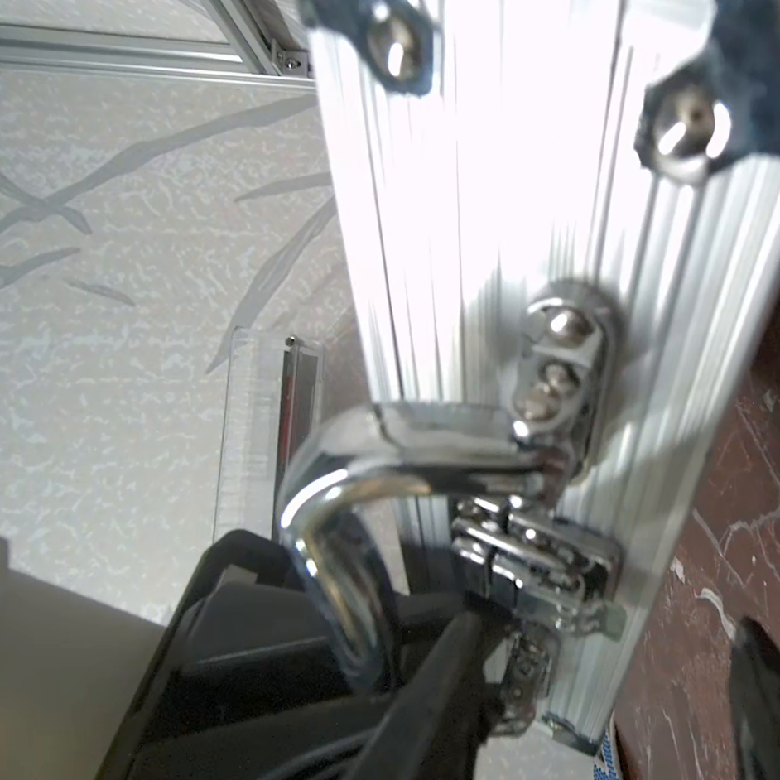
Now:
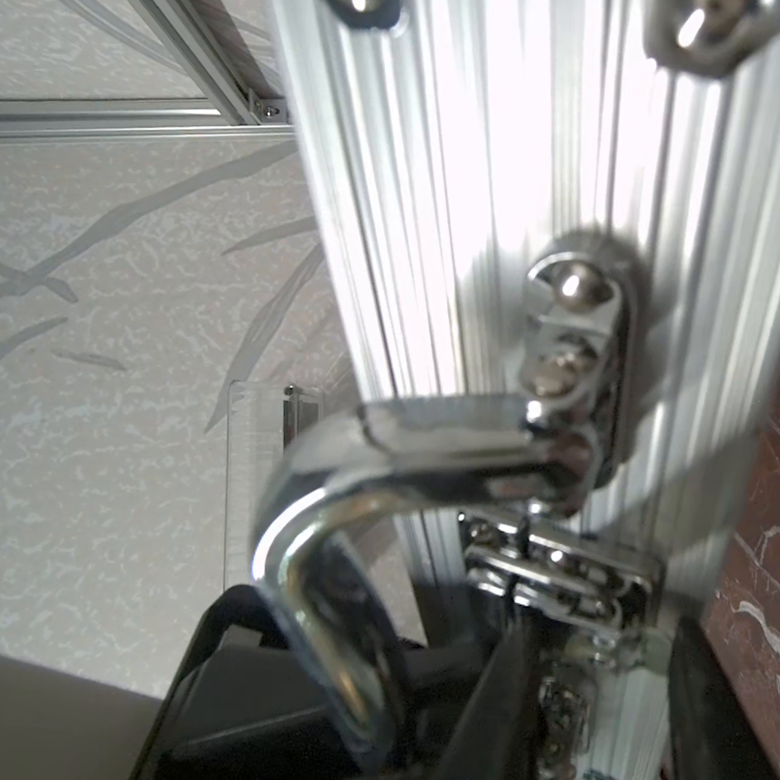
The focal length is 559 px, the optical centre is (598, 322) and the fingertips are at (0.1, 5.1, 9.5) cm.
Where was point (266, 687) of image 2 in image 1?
[265, 619]
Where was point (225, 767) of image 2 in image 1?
[227, 684]
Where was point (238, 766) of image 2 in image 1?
[238, 684]
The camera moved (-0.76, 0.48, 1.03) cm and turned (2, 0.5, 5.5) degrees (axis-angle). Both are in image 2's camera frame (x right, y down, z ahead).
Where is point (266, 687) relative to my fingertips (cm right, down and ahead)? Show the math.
Same point in image 1: (265, 619)
Lens distortion: small, but non-square pixels can throw off triangulation
Estimated depth ≈ 12.1 cm
Right of the camera ≈ -7.2 cm
Down from the camera ≈ 7.4 cm
Offset = (right, down, depth) - fingertips = (-7.2, 7.4, 12.1) - (0.1, 5.1, 9.5) = (-7.3, 2.3, 2.6) cm
Is that point where the fingertips would close? no
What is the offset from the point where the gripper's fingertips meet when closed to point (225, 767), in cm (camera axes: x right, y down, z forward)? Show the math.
Same point in image 1: (227, 684)
Lens distortion: small, but non-square pixels can throw off triangulation
Estimated depth ≈ 11.7 cm
Right of the camera ≈ -7.8 cm
Down from the camera ≈ 8.7 cm
Offset = (right, down, depth) - fingertips = (-7.8, 8.7, 11.7) - (0.1, 5.1, 9.5) = (-7.9, 3.6, 2.2) cm
Is that point where the fingertips would close? no
